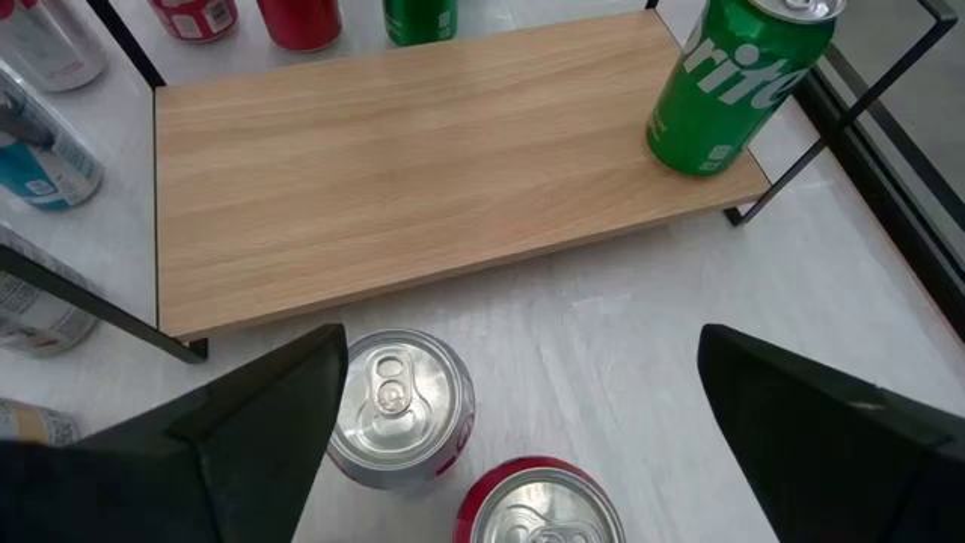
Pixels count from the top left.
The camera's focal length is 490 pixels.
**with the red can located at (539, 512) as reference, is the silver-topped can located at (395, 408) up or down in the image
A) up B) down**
A)

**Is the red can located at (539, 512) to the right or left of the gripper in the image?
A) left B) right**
B)

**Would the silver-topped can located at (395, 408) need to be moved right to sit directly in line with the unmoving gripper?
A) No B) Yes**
B)

